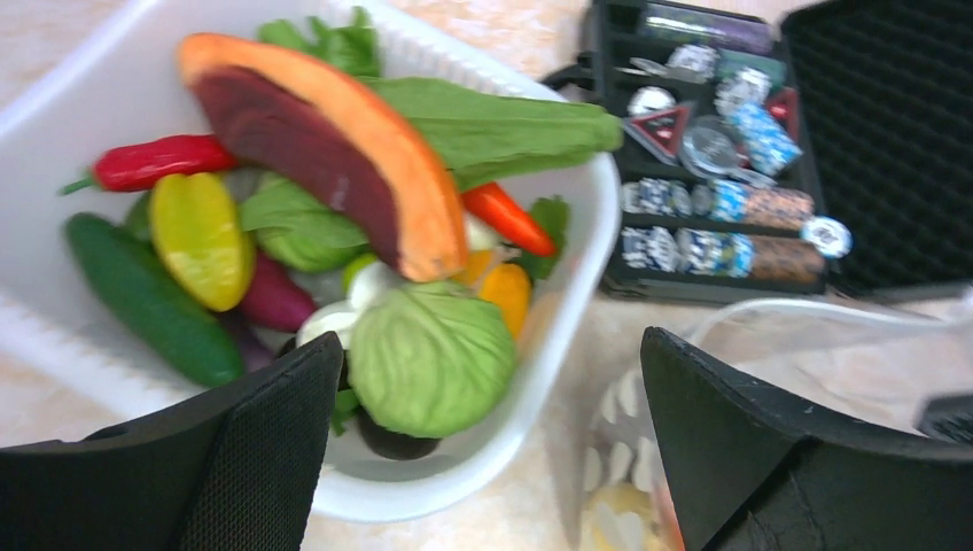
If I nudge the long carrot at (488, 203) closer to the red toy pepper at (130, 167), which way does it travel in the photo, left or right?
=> left
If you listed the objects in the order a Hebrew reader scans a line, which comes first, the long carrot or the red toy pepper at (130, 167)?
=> the long carrot
